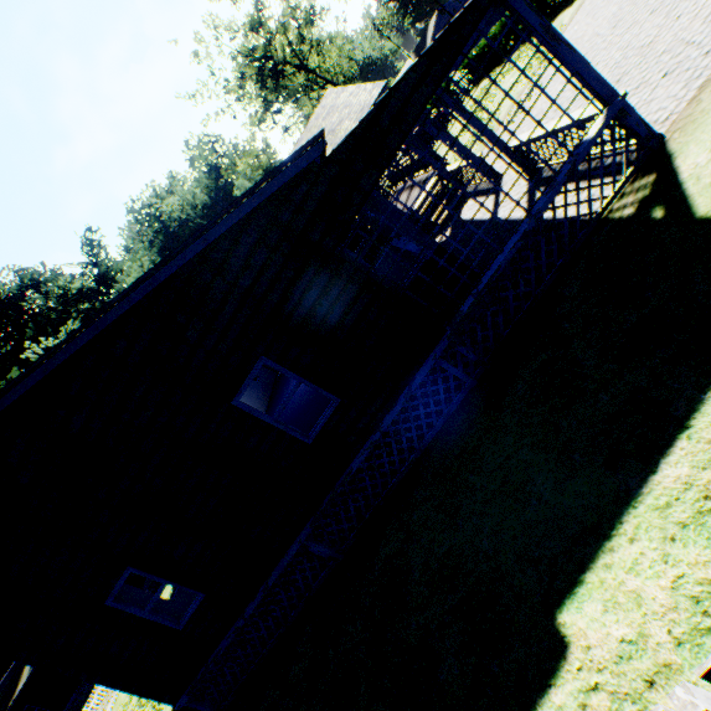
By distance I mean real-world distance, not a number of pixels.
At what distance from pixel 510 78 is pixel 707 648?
21.7m

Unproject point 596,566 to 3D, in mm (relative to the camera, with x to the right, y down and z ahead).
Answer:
(2348, 2046, 3834)

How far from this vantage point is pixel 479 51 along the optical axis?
2444 centimetres

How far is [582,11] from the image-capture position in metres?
13.6

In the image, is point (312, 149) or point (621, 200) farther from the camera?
point (621, 200)

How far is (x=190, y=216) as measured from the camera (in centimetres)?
7849

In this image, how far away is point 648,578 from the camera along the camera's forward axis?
3.40 meters

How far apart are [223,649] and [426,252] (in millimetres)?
9078

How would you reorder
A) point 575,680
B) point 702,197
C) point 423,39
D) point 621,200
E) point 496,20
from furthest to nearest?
point 423,39, point 496,20, point 621,200, point 702,197, point 575,680

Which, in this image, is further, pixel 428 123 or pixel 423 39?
pixel 423 39

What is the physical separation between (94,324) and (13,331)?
48172mm

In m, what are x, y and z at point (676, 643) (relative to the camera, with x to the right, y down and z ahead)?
(2.48, 2.21, 3.03)

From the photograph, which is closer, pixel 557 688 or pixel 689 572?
pixel 689 572

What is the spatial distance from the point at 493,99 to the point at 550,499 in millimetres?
20385

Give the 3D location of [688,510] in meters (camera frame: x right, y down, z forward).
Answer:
(2.90, 1.35, 3.39)

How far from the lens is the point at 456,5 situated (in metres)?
63.8

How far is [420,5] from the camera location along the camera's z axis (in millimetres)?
77434

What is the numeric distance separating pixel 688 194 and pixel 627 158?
1568 millimetres

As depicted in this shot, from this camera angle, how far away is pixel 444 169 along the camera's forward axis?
14405 millimetres

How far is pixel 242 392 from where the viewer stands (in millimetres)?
6952

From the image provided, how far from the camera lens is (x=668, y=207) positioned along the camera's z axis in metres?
5.34

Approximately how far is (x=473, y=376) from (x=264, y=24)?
135 feet

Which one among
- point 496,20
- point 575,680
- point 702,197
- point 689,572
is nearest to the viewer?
point 689,572
